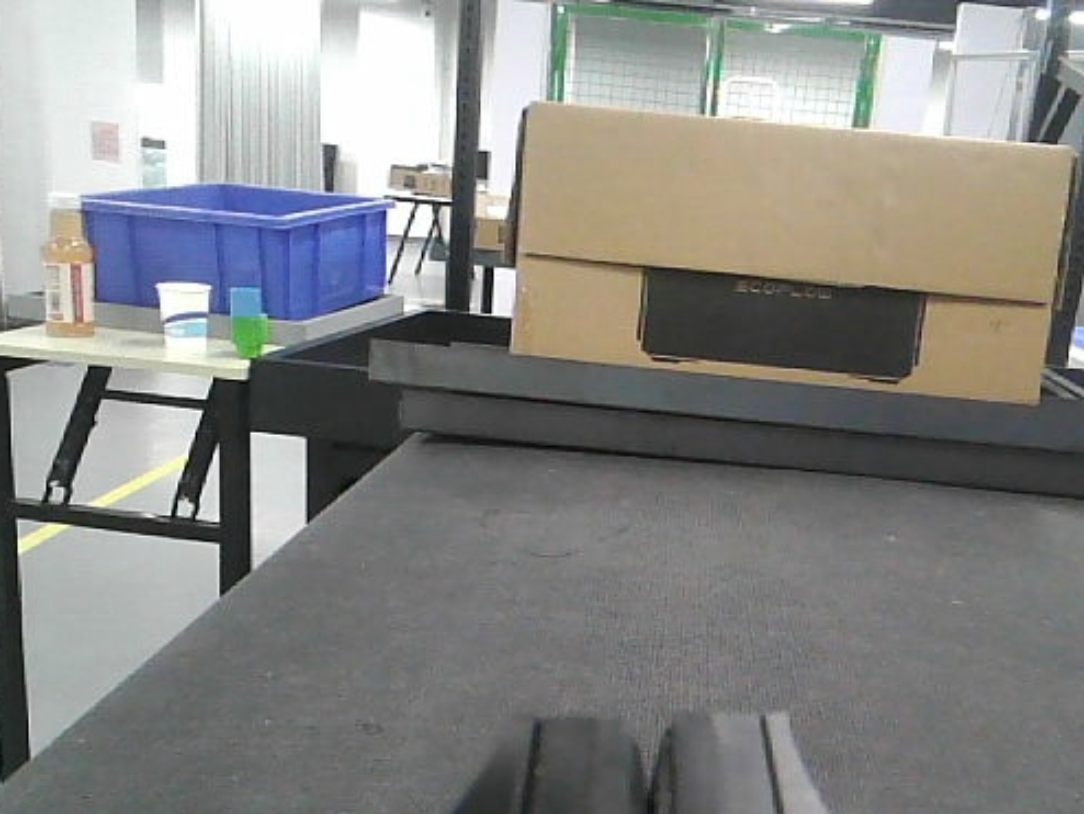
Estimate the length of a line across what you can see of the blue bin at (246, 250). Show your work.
Physical span ~ 46.8 cm
Edges: (88, 236), (385, 263)
Apparent span = sqrt((385 - 88)**2 + (263 - 236)**2) = 298 px
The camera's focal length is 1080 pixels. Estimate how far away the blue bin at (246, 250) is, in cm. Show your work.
Depth = focal length * physical span / apparent span = 1080 * 46.8 / 298 = 169.6 cm
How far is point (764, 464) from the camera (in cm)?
95.5
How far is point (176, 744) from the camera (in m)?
0.457
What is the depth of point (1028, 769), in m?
0.488
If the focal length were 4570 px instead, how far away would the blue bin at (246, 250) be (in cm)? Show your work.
Depth = focal length * physical span / apparent span = 4570 * 46.8 / 298 = 717.7 cm
